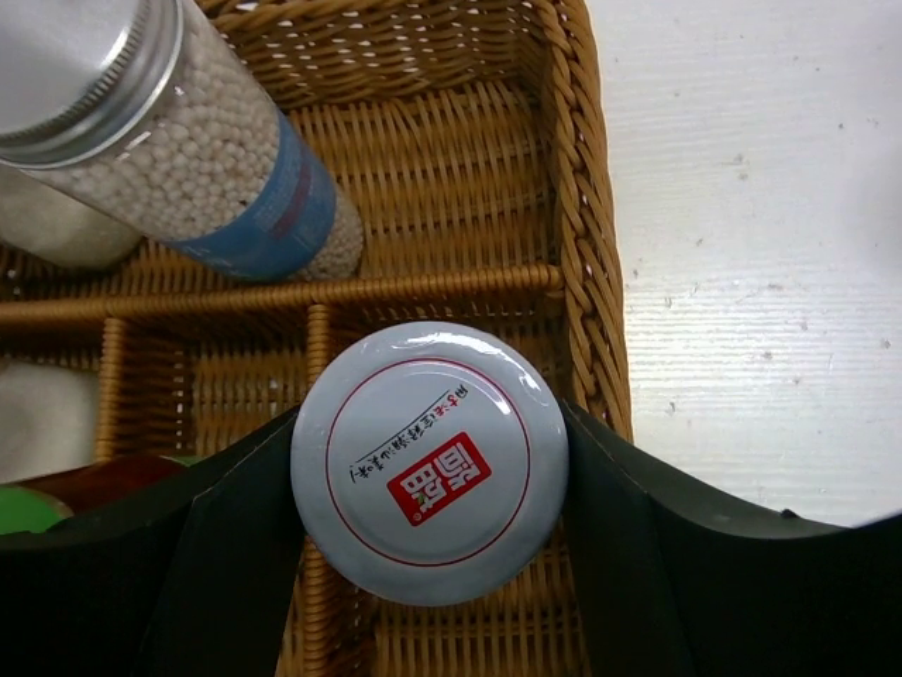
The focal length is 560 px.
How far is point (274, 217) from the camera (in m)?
0.177
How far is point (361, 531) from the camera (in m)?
0.116
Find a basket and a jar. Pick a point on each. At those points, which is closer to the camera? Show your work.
Basket: at (453, 116), depth ≈ 25.4 cm
Jar: at (148, 123), depth ≈ 12.2 cm
Depths: 12.2 < 25.4
Answer: jar
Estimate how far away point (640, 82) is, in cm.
25.4
